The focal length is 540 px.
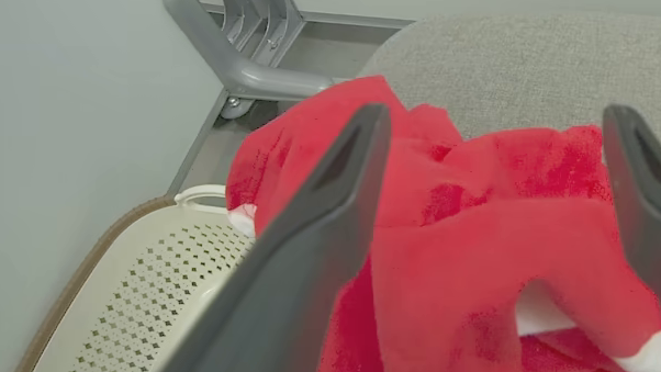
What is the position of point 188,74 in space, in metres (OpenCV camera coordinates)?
(-0.168, -0.138, 0.707)

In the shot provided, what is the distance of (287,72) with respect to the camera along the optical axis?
0.746 meters

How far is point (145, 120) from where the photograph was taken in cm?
66.5

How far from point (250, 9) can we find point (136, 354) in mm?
457

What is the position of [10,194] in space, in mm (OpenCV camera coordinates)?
(-268, 3, 548)

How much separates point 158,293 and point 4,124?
0.218 m

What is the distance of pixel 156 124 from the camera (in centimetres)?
68.0

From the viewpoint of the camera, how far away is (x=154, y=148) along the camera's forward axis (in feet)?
2.244

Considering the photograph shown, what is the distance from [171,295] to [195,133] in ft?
0.671

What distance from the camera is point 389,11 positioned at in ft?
2.368

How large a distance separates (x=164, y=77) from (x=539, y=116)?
19.97 inches

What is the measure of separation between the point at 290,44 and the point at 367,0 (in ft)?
0.535

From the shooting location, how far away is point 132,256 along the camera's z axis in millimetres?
620

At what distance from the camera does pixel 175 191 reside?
0.724 m

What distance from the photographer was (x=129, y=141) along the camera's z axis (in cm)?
64.9

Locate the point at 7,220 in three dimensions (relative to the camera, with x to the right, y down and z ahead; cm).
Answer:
(-27.0, 2.5, 55.0)

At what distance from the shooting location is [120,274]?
0.616 m
